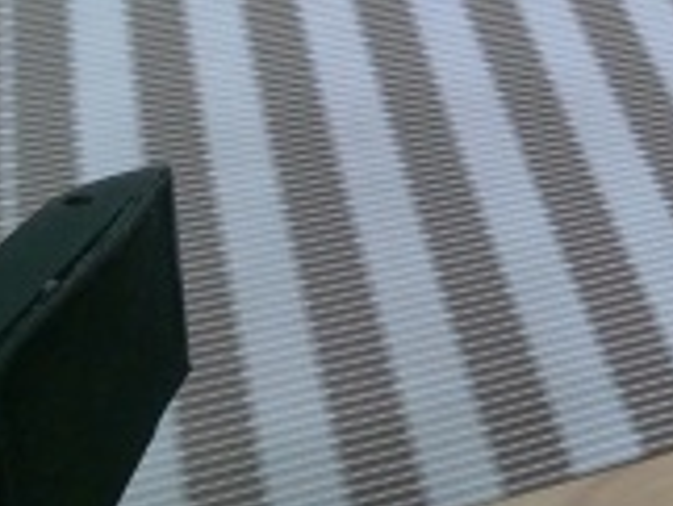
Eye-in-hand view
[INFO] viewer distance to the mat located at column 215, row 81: 0.178 m
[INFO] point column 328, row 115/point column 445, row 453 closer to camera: point column 445, row 453
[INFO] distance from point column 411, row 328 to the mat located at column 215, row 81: 0.064 m
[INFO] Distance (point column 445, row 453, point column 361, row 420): 0.014 m
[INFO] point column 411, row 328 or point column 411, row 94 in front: point column 411, row 328
